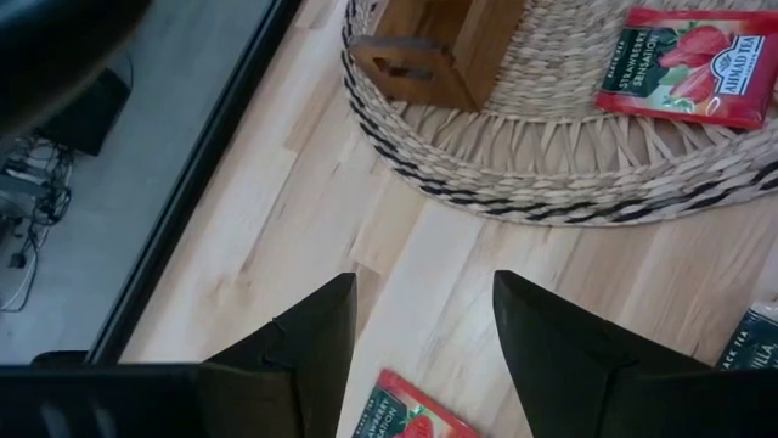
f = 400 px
How far left or right, up or down, and forward or back must the fingertips move to reach the red sachet at (407, 419), in centimeters? Roughly is fine.
left by 0; down by 14; forward by 8
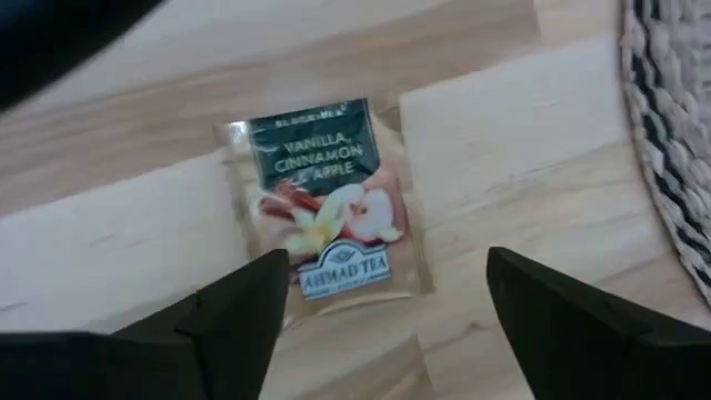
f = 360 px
How far left or right, up or down, and forward or back must the fingertips move to reach the tea sachet at (322, 211), in centimeters? Roughly is fine.
left by 2; up by 1; forward by 3
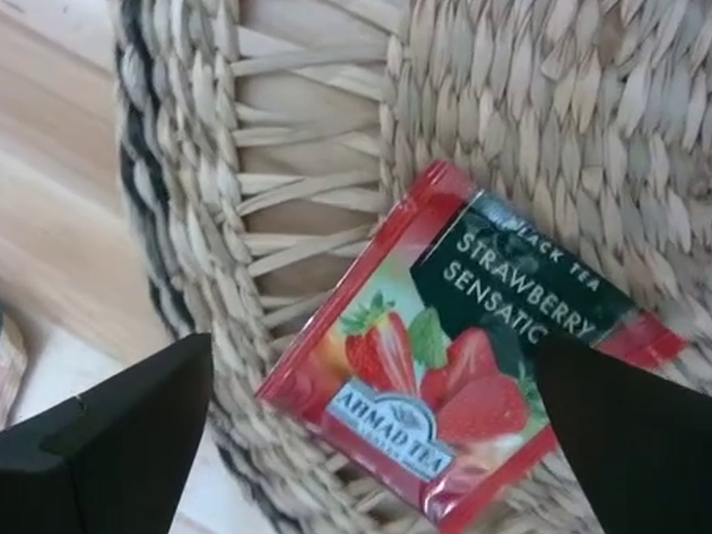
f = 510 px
How far left or right, up or down, and forward or back must the fingertips move to reach the red tea sachet at (470, 342), in centimeters? Roughly is fine.
right by 2; up by 0; back by 0
